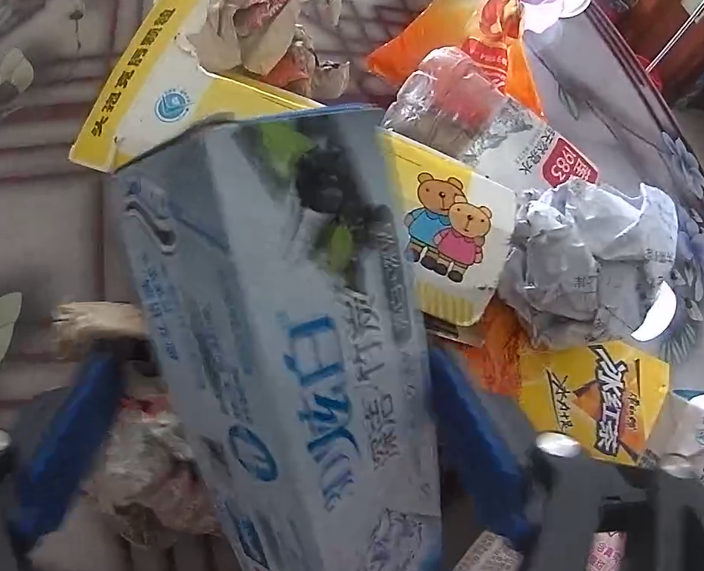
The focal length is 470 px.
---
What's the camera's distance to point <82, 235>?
162 millimetres

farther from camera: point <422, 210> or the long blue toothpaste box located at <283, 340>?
point <422, 210>

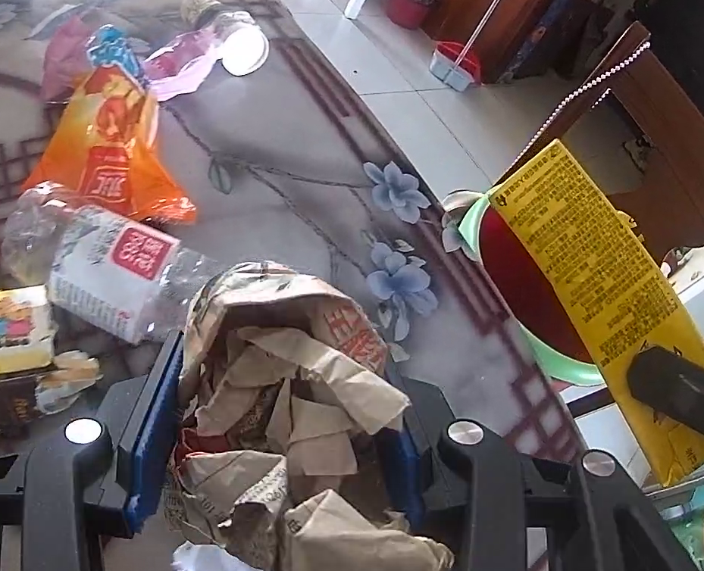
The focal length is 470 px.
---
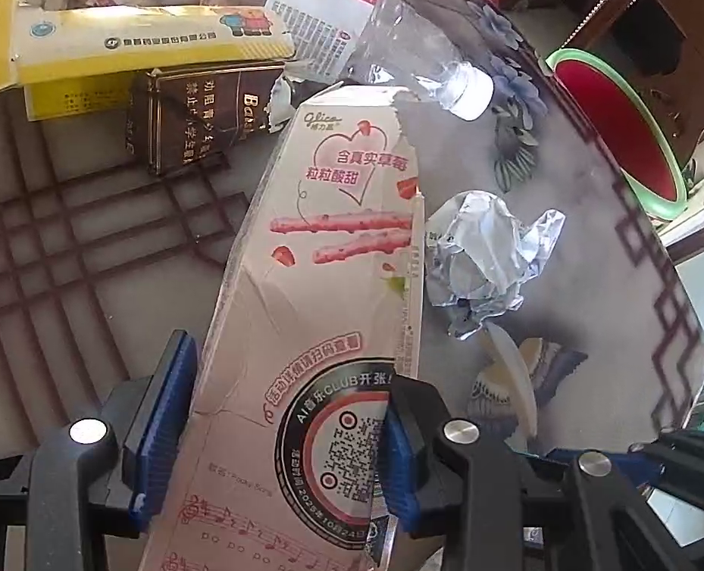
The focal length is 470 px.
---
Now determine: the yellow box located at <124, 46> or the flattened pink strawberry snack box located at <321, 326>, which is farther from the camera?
the yellow box

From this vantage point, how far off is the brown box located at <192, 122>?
173 millimetres

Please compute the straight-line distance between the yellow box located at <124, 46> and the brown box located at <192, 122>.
43 millimetres

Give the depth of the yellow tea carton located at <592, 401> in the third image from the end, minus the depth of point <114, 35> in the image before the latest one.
-81 millimetres

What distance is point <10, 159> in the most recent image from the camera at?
158 millimetres

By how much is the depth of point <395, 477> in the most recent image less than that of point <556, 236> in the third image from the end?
49 millimetres

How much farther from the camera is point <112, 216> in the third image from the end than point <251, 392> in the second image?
79 millimetres

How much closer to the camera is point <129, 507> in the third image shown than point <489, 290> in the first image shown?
62 millimetres

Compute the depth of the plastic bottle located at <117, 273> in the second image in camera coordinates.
198 millimetres

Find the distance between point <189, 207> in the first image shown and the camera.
70 millimetres

